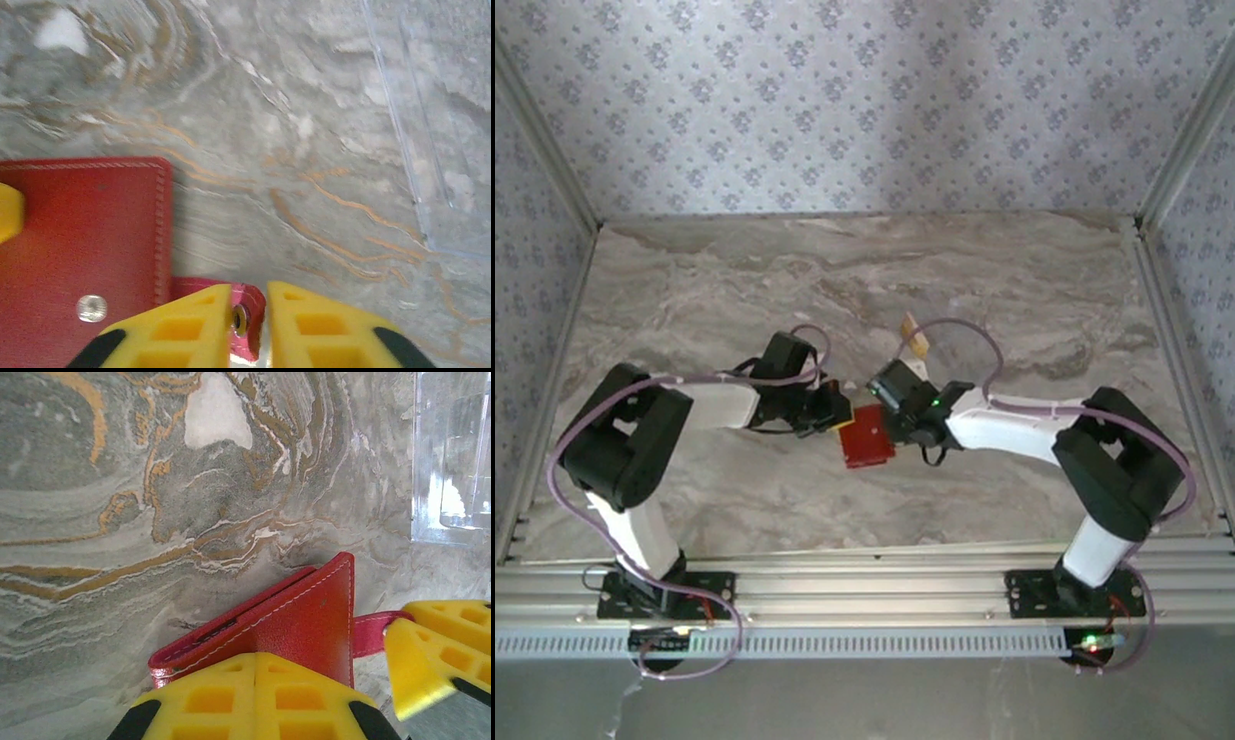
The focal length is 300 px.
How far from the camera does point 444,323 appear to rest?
0.109 meters

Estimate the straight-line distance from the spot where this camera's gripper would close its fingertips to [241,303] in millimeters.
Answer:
5

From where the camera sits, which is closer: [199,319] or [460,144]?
[199,319]

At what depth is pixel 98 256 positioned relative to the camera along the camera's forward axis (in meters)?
0.102

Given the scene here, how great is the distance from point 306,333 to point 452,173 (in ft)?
0.272

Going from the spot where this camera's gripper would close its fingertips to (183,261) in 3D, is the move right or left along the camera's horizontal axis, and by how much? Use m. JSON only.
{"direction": "left", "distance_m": 0.025}

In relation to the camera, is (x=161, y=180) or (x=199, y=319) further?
(x=161, y=180)

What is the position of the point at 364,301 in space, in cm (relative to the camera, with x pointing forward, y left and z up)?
(11.1, -4.4, -4.4)

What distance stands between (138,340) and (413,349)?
0.178 feet

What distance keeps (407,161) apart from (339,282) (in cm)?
5.2

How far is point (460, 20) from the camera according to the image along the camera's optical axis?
4.42 inches

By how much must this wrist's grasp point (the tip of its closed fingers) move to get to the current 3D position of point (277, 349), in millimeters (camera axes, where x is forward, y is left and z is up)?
(-22, -6, -4)

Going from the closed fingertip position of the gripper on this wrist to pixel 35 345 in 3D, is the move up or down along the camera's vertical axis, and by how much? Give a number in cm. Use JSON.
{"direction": "down", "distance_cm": 2.0}

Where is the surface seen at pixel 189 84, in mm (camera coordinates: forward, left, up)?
(117, 22, 39)

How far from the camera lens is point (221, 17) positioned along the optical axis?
11.7cm

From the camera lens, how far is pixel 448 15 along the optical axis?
0.113 metres

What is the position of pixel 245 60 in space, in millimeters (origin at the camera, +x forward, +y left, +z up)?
(116, 0, 48)

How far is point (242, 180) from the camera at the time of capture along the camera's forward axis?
0.376ft

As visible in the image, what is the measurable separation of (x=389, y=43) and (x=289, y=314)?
0.105 metres

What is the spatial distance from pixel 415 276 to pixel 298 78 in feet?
0.282

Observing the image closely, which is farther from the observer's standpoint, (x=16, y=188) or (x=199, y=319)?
(x=16, y=188)

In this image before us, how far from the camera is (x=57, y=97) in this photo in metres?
0.120

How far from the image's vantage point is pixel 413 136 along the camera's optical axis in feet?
0.366

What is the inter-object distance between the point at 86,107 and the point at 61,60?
0.023m

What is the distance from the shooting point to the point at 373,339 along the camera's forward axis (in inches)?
2.32
